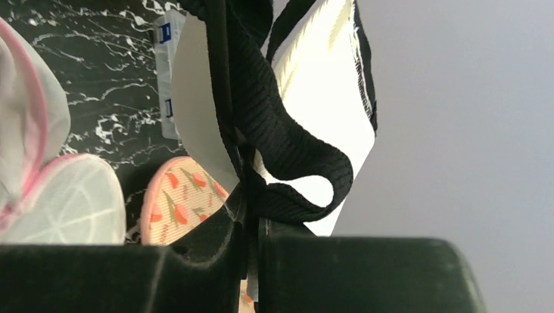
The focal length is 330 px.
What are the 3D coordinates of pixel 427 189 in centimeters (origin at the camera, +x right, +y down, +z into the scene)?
(30.8, 6.7, 67.6)

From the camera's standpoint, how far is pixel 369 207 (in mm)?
733

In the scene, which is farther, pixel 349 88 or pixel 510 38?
pixel 510 38

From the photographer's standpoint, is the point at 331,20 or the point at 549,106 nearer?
the point at 331,20

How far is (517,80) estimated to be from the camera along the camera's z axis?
0.568 meters

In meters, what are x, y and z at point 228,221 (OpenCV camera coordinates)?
(-0.014, 0.019, 0.095)

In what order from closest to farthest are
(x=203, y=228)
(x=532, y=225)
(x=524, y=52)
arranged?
1. (x=203, y=228)
2. (x=524, y=52)
3. (x=532, y=225)

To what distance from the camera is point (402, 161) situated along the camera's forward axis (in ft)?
2.230

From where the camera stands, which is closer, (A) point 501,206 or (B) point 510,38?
(B) point 510,38

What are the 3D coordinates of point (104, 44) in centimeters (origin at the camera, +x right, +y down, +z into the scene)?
(-22.7, -14.8, 42.3)

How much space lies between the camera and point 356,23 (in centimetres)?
15.7

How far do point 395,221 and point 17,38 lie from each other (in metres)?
0.701

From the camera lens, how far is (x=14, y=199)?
9.07 inches

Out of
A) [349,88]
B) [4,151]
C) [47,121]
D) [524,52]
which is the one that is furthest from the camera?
[524,52]

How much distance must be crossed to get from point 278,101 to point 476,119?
0.633m

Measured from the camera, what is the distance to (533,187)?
1.961ft

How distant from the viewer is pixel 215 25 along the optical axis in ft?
0.290

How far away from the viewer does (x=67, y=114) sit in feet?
0.948

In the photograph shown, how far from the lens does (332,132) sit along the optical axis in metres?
0.160

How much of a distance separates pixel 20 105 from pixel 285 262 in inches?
11.61

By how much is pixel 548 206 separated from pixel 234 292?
2.382ft

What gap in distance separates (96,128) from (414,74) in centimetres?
55.2

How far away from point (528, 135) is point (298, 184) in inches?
25.58
